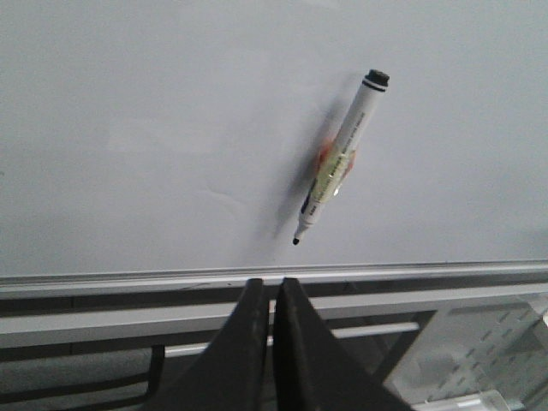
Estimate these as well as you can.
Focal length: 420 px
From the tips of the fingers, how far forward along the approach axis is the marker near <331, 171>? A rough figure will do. About 0.16 m.
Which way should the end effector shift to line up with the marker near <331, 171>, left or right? For the marker near <331, 171>, it's right.
